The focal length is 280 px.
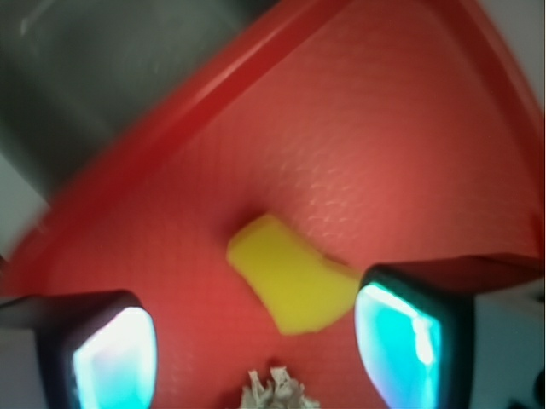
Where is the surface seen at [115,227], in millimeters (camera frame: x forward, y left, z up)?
(138, 71, -10)

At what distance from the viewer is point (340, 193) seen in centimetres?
14.4

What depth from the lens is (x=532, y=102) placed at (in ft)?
0.46

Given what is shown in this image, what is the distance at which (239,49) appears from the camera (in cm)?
12.1

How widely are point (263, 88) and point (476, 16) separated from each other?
120mm

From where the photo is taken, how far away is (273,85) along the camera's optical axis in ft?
0.44

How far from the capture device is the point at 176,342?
0.15m

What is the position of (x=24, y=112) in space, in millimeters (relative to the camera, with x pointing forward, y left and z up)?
(128, 116, 48)

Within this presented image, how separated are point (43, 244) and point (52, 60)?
0.293 ft

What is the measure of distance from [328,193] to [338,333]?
0.08 m

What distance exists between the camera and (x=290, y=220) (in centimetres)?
14.4

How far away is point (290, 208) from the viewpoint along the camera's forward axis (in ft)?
0.47

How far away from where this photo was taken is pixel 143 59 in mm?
128

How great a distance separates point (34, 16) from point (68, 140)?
0.07m

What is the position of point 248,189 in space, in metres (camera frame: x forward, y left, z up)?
(0.140, 0.005, 0.009)

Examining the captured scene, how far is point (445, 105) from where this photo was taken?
14.0 centimetres

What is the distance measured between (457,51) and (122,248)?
199 mm

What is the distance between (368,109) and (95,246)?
6.03 inches
